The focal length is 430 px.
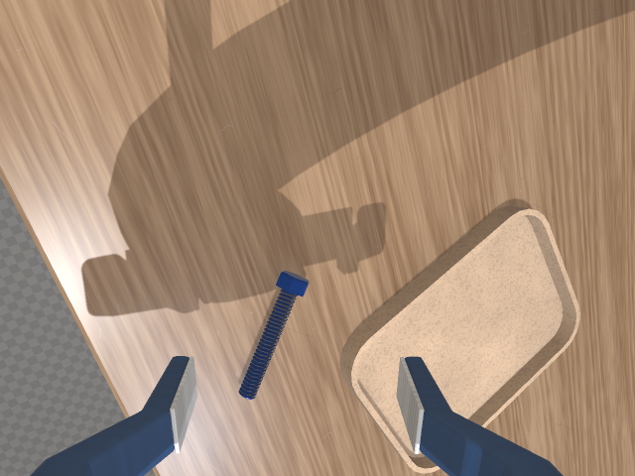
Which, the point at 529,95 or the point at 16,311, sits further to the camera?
the point at 16,311

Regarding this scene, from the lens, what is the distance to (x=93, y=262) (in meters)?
0.156

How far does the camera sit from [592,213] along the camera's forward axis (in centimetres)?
26.4

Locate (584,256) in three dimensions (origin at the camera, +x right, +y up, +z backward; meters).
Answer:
(0.160, -0.011, -0.269)

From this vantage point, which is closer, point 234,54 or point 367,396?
point 234,54

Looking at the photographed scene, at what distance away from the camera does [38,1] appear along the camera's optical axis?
13.3 centimetres

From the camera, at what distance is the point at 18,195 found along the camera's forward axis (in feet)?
0.464

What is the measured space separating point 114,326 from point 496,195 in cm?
19.2

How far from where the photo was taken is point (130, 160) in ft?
0.504

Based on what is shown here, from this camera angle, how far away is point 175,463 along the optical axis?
0.611 feet

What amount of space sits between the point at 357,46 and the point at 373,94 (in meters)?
0.021

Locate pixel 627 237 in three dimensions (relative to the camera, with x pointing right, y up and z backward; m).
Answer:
(0.194, 0.000, -0.283)

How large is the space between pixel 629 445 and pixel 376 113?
1.086ft

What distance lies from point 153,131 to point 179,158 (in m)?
0.013

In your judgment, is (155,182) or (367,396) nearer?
(155,182)

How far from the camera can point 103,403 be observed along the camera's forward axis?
1085 mm

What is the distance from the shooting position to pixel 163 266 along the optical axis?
166 mm
